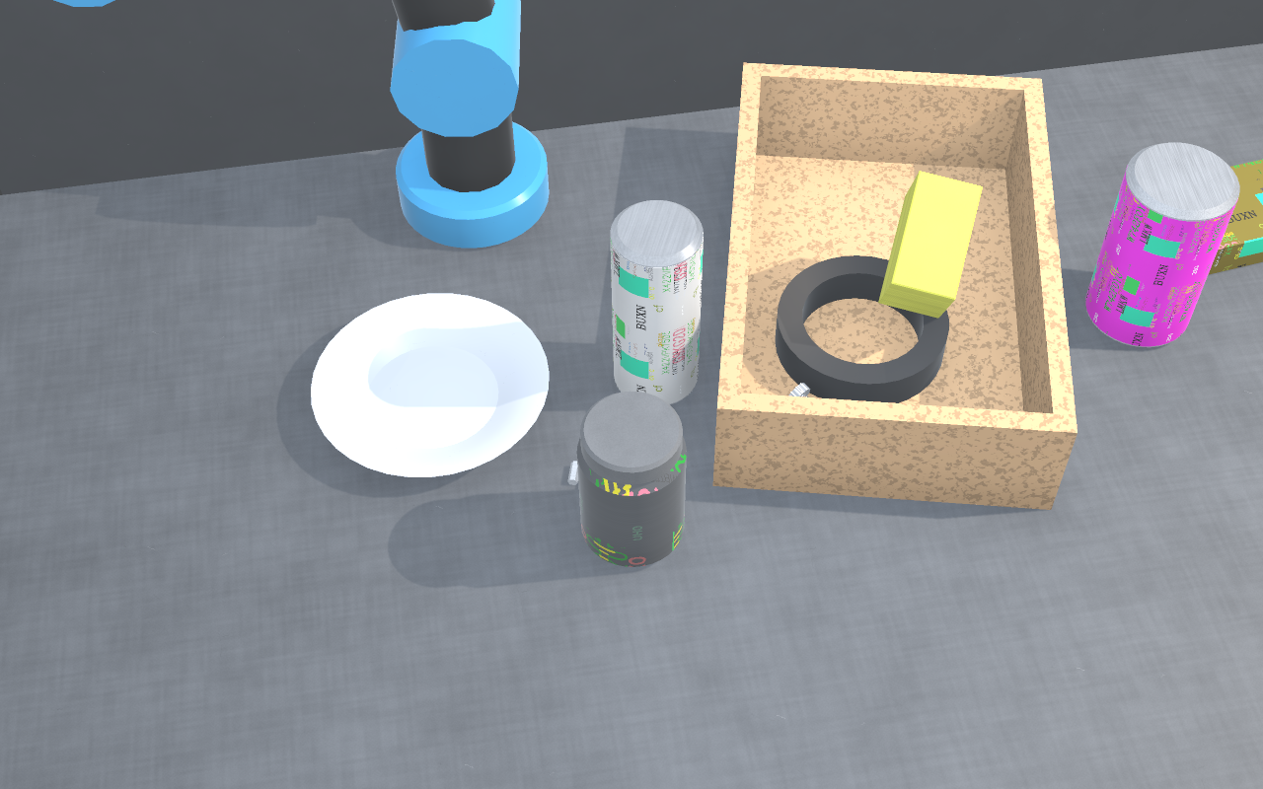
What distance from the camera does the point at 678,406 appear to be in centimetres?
99.9

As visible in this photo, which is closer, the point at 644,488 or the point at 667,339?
the point at 644,488

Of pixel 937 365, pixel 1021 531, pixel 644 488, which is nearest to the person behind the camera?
pixel 644 488

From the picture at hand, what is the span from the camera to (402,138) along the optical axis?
157.7 centimetres

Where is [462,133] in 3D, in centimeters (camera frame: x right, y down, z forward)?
(-10.7, -16.5, 101.3)

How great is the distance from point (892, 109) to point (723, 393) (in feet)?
0.966

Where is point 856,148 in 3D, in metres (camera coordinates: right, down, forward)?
(0.158, -0.172, 1.123)

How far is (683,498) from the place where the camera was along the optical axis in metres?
0.902

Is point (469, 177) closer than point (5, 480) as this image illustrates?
No

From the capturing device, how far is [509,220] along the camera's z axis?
1.072 metres

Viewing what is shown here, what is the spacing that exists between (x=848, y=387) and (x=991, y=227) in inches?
7.54

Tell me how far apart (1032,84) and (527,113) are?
63.1cm

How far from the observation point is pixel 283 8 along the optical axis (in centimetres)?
143.7

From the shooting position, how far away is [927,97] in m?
1.082

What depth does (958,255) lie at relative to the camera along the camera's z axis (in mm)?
952

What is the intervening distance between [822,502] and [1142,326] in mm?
239

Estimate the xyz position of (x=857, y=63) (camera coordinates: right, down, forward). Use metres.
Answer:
(0.226, -0.330, 1.601)

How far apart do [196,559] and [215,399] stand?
0.390 feet

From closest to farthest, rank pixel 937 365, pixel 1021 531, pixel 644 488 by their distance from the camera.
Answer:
1. pixel 644 488
2. pixel 1021 531
3. pixel 937 365

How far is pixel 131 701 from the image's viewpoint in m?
0.874

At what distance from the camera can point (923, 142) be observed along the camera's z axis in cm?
111.4

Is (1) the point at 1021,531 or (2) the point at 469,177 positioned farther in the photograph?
(2) the point at 469,177

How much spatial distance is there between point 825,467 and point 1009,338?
177 millimetres
